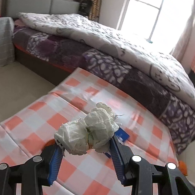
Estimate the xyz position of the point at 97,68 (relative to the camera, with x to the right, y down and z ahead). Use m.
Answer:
(0.003, -0.163, 0.659)

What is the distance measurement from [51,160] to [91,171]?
0.28 metres

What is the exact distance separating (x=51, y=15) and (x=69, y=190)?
1842mm

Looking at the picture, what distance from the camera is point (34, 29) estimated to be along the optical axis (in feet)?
2.99

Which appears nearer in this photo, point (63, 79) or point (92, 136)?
point (92, 136)

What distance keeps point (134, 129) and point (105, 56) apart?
0.45 m

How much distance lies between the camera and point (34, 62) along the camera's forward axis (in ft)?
3.08

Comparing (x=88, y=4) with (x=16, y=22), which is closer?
(x=16, y=22)

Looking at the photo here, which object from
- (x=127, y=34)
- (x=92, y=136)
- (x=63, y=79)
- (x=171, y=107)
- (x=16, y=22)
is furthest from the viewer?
(x=127, y=34)

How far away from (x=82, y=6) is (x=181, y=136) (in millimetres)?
2582

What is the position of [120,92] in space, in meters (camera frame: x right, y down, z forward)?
(0.118, -0.026, 0.609)

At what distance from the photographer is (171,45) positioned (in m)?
2.04

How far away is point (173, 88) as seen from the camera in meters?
0.58

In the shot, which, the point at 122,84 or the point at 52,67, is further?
the point at 52,67

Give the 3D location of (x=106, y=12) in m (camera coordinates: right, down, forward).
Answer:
(0.237, -1.960, 2.284)

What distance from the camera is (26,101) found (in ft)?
2.51

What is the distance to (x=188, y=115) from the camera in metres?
0.52

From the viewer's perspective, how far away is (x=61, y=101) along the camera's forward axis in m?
0.46

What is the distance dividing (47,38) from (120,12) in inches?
85.21

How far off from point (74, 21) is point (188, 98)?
1618 mm

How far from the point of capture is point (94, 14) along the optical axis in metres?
2.22

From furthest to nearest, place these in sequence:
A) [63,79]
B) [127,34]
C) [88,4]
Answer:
[88,4], [127,34], [63,79]

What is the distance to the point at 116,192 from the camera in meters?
0.26
